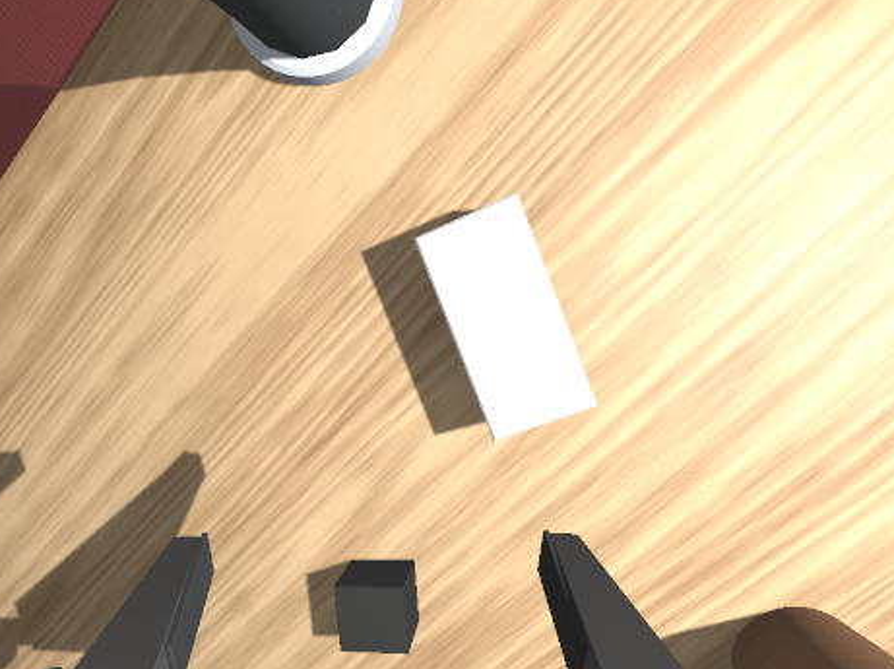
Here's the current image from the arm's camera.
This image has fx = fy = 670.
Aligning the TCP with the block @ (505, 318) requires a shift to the right.
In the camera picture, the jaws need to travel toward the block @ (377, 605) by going down.
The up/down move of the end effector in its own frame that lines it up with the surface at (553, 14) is 94mm up.
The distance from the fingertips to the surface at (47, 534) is 388mm.
